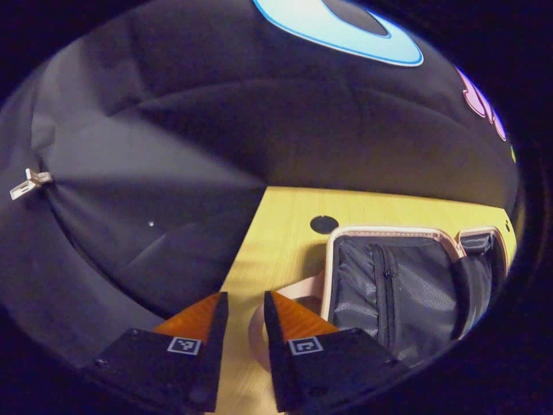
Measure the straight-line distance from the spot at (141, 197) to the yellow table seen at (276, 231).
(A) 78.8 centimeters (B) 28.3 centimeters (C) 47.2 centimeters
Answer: B
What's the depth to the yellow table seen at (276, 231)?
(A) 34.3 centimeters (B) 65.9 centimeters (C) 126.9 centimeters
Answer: A
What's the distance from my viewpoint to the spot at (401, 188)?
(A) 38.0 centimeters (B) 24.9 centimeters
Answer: A
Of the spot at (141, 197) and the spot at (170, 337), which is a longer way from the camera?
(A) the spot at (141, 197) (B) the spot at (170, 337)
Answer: A
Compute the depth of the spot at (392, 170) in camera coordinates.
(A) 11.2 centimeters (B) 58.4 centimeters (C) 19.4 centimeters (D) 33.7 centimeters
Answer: D
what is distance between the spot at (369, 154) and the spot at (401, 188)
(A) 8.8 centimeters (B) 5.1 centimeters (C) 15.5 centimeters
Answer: C
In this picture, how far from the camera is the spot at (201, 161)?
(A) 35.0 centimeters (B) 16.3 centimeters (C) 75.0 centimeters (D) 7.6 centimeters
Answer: A
